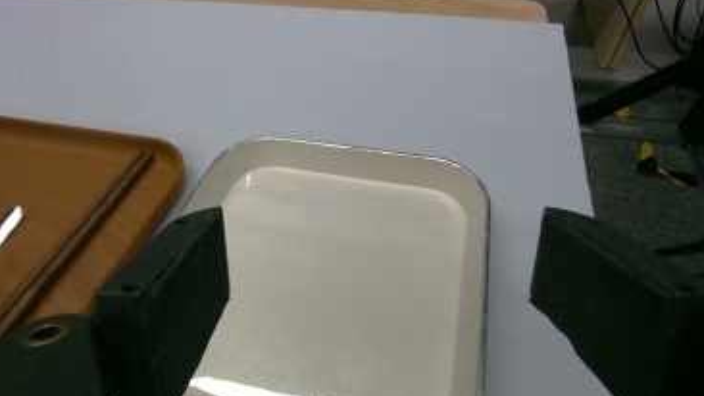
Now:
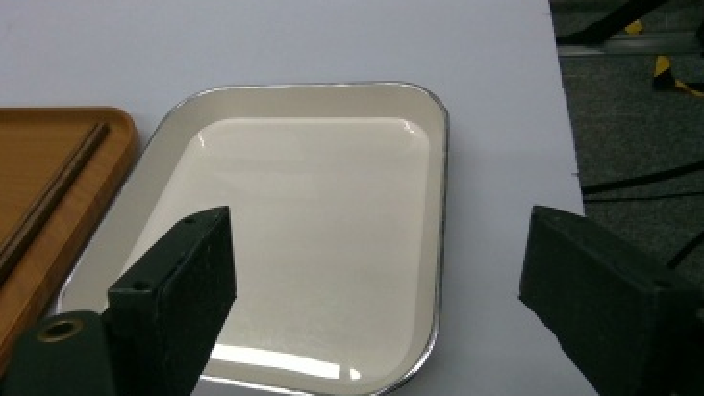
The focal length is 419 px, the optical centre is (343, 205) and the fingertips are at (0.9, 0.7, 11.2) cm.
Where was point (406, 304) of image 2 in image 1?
[445, 375]
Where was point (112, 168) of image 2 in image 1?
[160, 201]
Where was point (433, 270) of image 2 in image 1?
[476, 346]
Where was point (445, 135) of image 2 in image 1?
[486, 217]
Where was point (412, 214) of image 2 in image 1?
[450, 286]
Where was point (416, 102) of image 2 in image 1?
[457, 180]
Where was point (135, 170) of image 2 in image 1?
[186, 207]
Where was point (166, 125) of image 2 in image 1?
[217, 166]
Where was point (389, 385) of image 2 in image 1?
out of view
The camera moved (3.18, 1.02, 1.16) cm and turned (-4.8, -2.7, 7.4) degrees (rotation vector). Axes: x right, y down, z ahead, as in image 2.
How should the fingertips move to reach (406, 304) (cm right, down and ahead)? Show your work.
Match in image 1: (445, 375)
Lens distortion: small
With the camera's turn undone = (445, 375) rotated by (4.8, 2.7, -7.4) degrees = (482, 322)
Parallax in x = 482 - 406 = 76 px
Pixels from centre = 482 - 343 = 139 px
Depth = (focal length * move right - pixels from centre * move ahead) / parallax = (419 * 3.18 - 139 * 1.16) / 76 = (1332.42 - 161.24) / 76 = 1171.18 / 76 = 15.4 cm
Right of the camera = (x - centre x) * depth / focal length = (406 - 343) * 15.4 / 419 = 2.3 cm
Down from the camera = (y - centre y) * depth / focal length = (304 - 205) * 15.4 / 419 = 3.6 cm
From the fingertips = (right, down, depth) - fingertips = (2.3, 3.6, 15.4) - (0.9, 0.7, 11.2) = (1.4, 2.9, 4.2) cm
Between the fingers? no
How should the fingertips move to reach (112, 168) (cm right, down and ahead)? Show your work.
Match in image 1: (160, 201)
Lens distortion: small
With the camera's turn undone = (160, 201) rotated by (4.8, 2.7, -7.4) degrees = (181, 188)
Parallax in x = 181 - 112 = 69 px
Pixels from centre = 181 - 343 = -162 px
Depth = (focal length * move right - pixels from centre * move ahead) / parallax = (419 * 3.18 - (-162) * 1.16) / 69 = (1332.42 - (-187.92)) / 69 = 1520.34 / 69 = 22.0 cm
Right of the camera = (x - centre x) * depth / focal length = (112 - 343) * 22.0 / 419 = -12.1 cm
Down from the camera = (y - centre y) * depth / focal length = (168 - 205) * 22.0 / 419 = -1.9 cm
From the fingertips = (right, down, depth) - fingertips = (-12.1, -1.9, 22.0) - (0.9, 0.7, 11.2) = (-13.0, -2.6, 10.8) cm
Between the fingers? no
